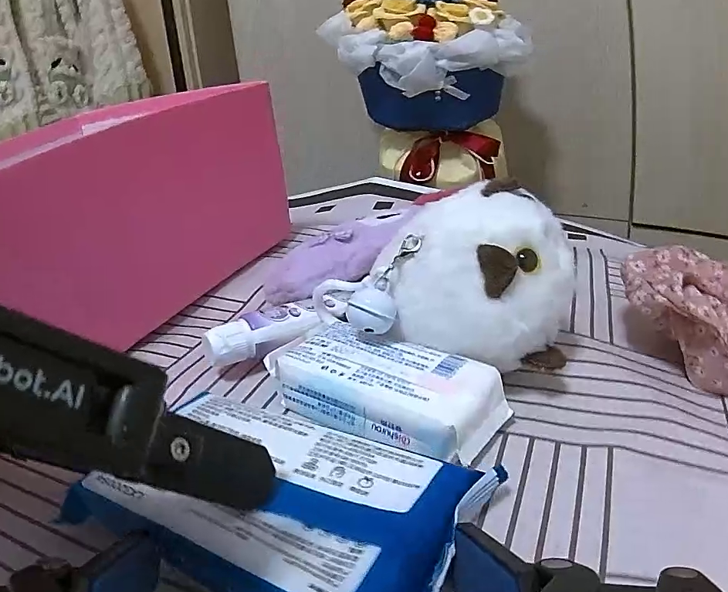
Prompt: Now determine: the spot at (423, 233) or the spot at (76, 517), which is farther from the camera?
Response: The spot at (423, 233).

Prompt: please estimate depth for the spot at (493, 366)
Response: Roughly 21.3 cm.

Prompt: Which is nearer in depth, the spot at (601, 484) or the spot at (69, 55)?
Response: The spot at (601, 484).

Prompt: Which of these is closer to the viewer: the spot at (200, 495) or the spot at (232, 147)?
Response: The spot at (200, 495).

Prompt: Distance from the spot at (232, 147) to the spot at (69, 55)?
Response: Roughly 95.6 cm.

Prompt: Give the 3D distance separating the spot at (76, 517) and the spot at (493, 366).
Response: Roughly 15.8 cm.

Prompt: What's the as-the-crow-flies distance from the spot at (423, 233) to the spot at (200, 495)?
Response: Roughly 13.5 cm.

